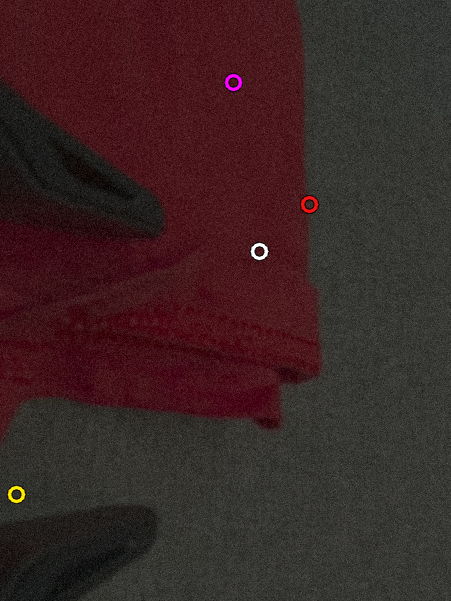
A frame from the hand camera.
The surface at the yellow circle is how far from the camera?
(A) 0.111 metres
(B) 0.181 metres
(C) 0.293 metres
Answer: A
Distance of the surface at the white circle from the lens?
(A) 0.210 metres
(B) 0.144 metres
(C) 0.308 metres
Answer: B
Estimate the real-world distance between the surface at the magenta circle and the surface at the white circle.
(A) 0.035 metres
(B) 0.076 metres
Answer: A
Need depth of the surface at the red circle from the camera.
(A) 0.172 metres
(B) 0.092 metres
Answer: A
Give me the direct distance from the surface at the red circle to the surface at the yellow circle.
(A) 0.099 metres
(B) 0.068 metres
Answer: A
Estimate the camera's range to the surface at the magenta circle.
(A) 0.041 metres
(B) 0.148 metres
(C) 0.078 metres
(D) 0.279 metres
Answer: B
